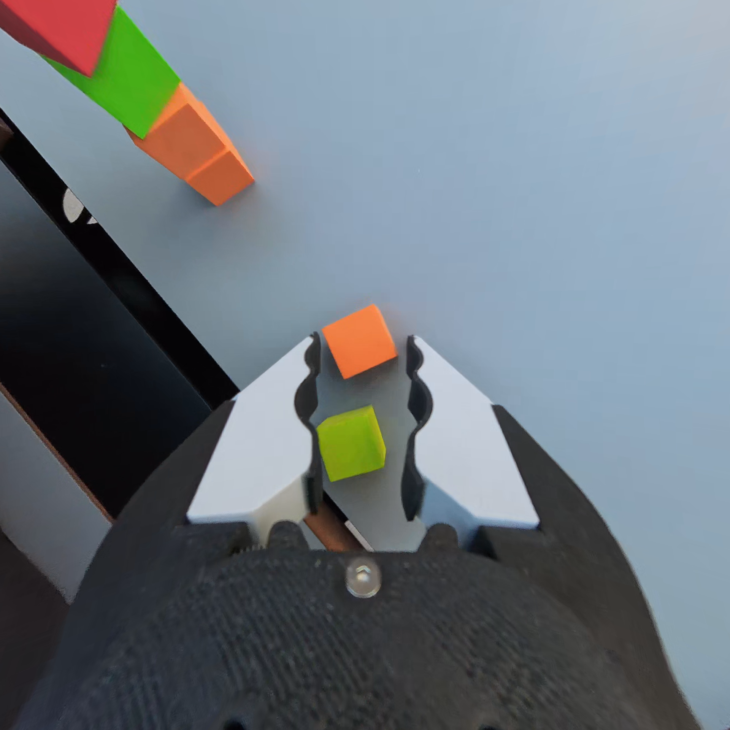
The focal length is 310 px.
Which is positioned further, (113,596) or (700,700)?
(700,700)

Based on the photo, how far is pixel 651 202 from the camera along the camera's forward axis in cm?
14.2

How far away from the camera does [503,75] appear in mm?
145

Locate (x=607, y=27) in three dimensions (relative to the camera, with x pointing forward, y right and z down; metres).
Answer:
(0.139, 0.110, -0.153)

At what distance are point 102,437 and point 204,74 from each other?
0.683 feet

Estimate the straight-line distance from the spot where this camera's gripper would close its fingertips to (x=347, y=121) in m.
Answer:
0.109

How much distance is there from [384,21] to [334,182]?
7.8cm

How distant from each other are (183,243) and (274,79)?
0.316ft

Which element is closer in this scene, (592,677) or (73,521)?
(592,677)

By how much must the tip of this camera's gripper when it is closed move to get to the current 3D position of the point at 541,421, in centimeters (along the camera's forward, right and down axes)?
(0.1, 8.8, 4.2)

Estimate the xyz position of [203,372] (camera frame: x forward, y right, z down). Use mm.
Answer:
(176, -93, 4)

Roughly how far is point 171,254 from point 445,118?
15.8 centimetres

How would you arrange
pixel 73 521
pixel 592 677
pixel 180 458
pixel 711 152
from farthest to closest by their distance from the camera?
pixel 73 521
pixel 711 152
pixel 180 458
pixel 592 677

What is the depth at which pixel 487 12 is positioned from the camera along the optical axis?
0.144 m

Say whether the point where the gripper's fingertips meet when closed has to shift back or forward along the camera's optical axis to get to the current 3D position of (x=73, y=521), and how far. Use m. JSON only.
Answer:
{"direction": "forward", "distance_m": 0.034}

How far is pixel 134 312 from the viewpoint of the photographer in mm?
175

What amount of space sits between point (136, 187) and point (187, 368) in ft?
0.337

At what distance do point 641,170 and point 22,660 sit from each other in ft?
1.285

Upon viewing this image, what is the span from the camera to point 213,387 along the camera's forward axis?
0.578 feet

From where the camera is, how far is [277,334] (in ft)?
0.543

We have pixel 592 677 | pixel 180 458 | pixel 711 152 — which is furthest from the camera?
pixel 711 152

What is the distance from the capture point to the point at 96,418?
0.180 m

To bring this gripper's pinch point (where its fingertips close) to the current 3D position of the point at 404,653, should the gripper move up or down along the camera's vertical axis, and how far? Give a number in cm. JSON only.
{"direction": "down", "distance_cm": 5.4}

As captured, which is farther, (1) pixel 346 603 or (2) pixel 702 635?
(2) pixel 702 635

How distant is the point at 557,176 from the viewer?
5.73 inches

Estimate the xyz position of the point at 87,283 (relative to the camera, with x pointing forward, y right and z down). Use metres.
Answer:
(0.175, -0.159, -0.047)

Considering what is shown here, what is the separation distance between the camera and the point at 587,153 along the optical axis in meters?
0.143
